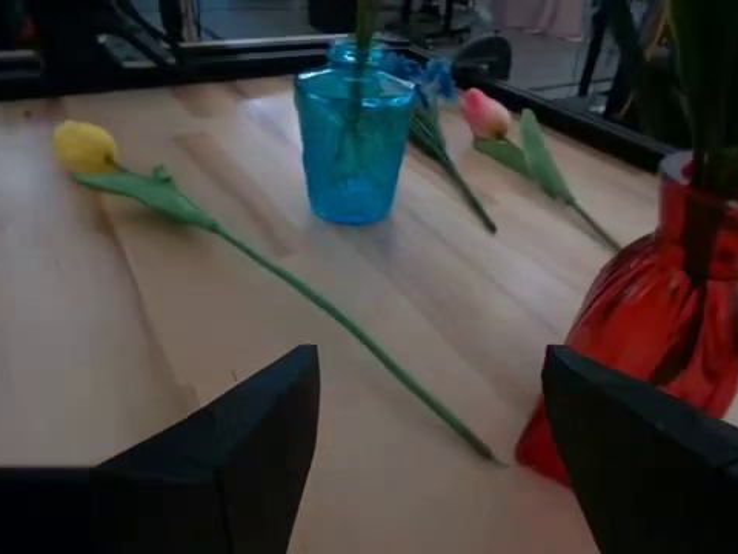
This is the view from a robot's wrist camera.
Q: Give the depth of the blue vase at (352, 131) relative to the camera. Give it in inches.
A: 10.9
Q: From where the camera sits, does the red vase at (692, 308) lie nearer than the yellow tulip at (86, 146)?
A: Yes
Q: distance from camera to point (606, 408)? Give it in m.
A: 0.079
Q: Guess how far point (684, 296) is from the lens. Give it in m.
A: 0.135
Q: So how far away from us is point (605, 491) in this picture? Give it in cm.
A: 8.0
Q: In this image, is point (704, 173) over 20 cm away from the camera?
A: No
